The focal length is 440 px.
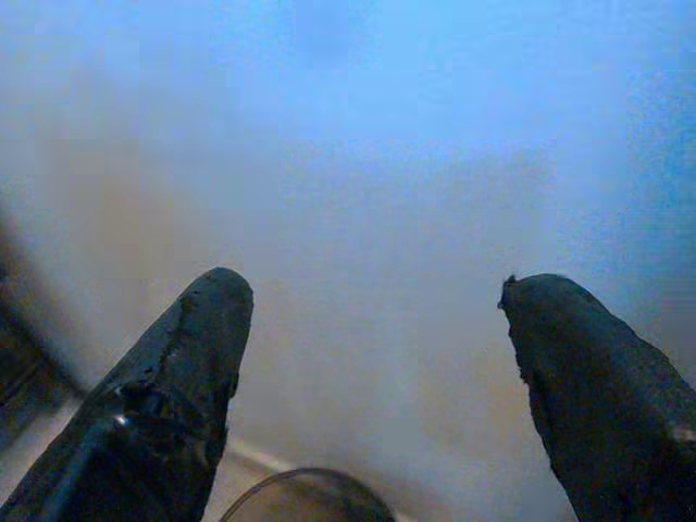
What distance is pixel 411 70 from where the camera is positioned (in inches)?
8.27

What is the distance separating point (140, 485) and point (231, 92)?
0.239 meters

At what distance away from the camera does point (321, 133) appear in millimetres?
254

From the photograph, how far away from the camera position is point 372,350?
0.379 meters

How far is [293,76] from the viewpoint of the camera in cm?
23.6

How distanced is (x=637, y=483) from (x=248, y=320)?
77 mm

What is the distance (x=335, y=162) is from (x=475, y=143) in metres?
0.083

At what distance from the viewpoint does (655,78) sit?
0.577ft

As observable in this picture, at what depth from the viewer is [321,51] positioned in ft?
0.726

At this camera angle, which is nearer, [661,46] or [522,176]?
[661,46]

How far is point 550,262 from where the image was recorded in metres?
0.250

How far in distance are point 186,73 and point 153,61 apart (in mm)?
23

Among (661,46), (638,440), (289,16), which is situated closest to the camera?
(638,440)

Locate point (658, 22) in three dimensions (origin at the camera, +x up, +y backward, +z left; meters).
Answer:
(0.087, -0.164, -0.116)

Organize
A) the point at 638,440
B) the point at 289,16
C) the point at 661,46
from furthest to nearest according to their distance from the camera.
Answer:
the point at 289,16 > the point at 661,46 > the point at 638,440

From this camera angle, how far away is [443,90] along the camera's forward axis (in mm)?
211

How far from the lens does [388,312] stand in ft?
1.101

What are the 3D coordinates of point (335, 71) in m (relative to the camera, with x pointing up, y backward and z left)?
(0.095, -0.225, 0.006)

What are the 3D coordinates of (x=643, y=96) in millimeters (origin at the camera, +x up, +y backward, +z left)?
(66, -181, -122)

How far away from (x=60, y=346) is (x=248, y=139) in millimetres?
759

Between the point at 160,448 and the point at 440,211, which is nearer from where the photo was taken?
the point at 160,448

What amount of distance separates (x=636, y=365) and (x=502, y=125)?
168mm

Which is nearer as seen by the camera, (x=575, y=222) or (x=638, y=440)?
(x=638, y=440)
